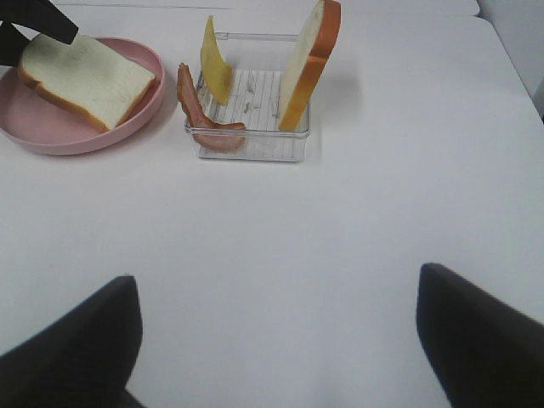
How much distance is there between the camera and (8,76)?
535mm

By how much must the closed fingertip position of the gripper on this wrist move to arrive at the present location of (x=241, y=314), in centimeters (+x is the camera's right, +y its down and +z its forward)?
(-2.6, 7.7, 24.3)

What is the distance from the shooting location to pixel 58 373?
77 mm

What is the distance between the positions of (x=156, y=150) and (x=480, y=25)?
51.5cm

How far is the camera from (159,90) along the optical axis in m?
0.51

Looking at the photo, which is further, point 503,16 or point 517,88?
point 503,16

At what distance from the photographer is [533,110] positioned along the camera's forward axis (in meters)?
0.52

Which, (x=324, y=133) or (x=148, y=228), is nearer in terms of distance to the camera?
(x=148, y=228)

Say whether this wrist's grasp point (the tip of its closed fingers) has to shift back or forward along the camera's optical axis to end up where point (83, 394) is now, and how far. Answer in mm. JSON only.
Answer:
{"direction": "back", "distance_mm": 33}

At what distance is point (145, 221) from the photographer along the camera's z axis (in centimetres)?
42.7

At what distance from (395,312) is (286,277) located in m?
0.10

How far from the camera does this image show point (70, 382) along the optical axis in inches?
3.21

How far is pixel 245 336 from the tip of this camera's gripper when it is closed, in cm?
24.9

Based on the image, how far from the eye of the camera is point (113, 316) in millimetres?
101

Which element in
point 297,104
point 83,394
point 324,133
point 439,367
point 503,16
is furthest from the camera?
point 503,16

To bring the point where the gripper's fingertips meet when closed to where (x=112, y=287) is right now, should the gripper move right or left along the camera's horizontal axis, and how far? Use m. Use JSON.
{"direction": "left", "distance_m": 0.040}

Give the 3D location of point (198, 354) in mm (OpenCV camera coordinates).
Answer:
(-59, 134, 343)

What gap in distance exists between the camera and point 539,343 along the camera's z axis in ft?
0.25

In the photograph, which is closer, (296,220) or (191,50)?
(296,220)

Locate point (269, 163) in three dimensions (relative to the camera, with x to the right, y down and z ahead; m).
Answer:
(-0.003, -0.028, 0.475)

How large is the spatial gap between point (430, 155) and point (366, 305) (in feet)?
0.66

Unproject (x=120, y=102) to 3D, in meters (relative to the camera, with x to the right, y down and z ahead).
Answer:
(-0.180, -0.102, 0.508)

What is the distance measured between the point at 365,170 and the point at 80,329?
0.41 m

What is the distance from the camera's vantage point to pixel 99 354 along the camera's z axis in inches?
3.71

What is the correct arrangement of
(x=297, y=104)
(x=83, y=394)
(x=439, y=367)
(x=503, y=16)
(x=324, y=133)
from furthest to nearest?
(x=503, y=16) > (x=324, y=133) > (x=297, y=104) > (x=439, y=367) > (x=83, y=394)

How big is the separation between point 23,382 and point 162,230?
0.36m

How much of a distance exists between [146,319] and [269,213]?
150 mm
